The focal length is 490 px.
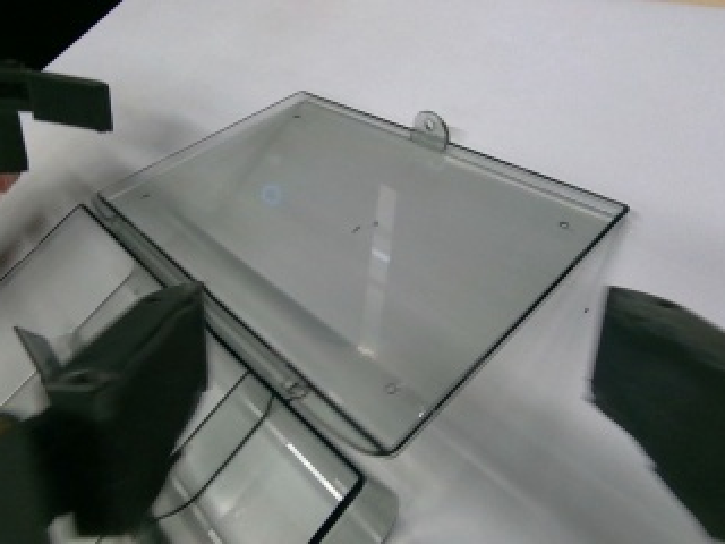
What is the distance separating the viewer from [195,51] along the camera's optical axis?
0.357m

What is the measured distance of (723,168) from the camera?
0.173 m

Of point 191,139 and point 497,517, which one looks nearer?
point 497,517

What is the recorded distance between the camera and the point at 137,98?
13.76 inches

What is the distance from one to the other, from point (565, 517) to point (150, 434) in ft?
0.380

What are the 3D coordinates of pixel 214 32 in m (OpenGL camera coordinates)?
(-0.111, 0.178, -0.362)

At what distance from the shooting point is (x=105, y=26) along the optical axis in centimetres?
44.4

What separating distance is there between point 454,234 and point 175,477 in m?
0.139

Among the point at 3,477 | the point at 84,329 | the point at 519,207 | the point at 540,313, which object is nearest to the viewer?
the point at 3,477

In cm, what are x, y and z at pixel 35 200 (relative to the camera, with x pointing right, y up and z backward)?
(-22.2, 4.8, -32.6)

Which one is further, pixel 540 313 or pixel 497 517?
pixel 540 313

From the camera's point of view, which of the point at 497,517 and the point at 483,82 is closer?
the point at 497,517

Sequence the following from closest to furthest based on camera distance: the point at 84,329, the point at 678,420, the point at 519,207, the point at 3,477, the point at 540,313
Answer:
the point at 3,477 → the point at 678,420 → the point at 540,313 → the point at 519,207 → the point at 84,329

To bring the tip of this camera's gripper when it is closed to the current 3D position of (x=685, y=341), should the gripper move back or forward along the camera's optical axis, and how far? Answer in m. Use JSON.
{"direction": "back", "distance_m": 0.040}

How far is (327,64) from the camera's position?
0.290 meters

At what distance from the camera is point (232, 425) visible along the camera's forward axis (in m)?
0.181

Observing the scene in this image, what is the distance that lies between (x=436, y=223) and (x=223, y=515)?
5.24 inches

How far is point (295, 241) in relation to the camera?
0.222 m

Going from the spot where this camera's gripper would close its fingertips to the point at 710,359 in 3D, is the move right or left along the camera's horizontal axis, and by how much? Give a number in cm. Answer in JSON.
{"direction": "right", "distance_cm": 4.2}

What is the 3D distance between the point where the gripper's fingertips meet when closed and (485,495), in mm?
73

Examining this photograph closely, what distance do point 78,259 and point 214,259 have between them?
0.061m

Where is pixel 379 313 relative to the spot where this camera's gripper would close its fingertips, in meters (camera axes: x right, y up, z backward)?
(0.000, -0.009, -0.075)

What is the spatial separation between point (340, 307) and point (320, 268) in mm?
23

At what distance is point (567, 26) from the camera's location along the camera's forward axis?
239mm

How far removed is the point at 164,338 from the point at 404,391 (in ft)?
0.353

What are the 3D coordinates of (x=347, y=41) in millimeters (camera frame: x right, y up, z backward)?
(-9, 138, -295)

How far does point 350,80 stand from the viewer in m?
0.274
